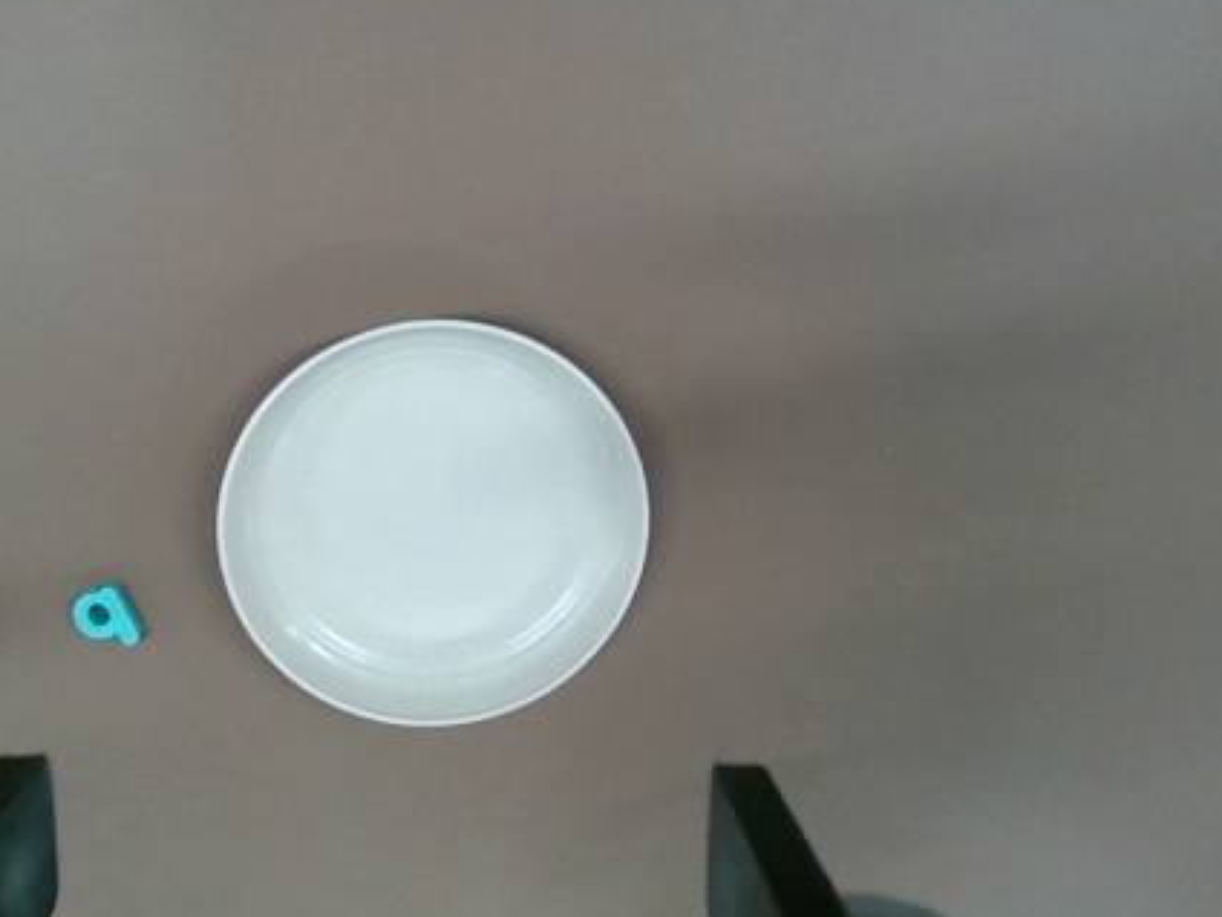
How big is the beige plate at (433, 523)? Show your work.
Real span ≈ 20.0 cm
Opposite edges: (217, 523), (649, 523)
Apparent span = 649 − 217 = 432 px
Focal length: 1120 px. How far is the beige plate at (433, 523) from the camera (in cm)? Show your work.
Depth = focal length × real span ÷ apparent span = 1120 × 20.0 ÷ 432 = 51.9 cm
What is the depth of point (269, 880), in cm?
58.0
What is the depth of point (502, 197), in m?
0.504
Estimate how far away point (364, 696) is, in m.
0.541
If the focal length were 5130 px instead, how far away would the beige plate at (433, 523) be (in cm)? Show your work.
Depth = focal length × real span ÷ apparent span = 5130 × 20.0 ÷ 432 = 237.5 cm
